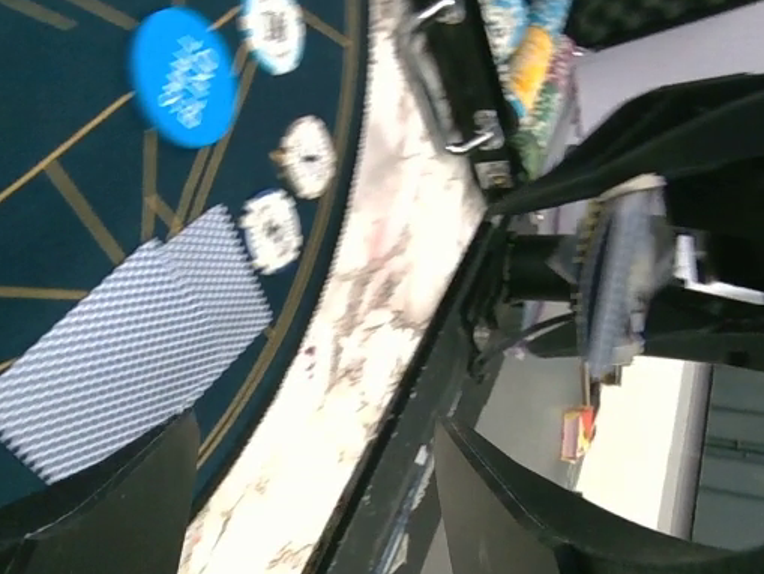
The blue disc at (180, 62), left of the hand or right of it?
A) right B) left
B
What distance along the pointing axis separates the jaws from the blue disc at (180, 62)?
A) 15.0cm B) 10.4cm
A
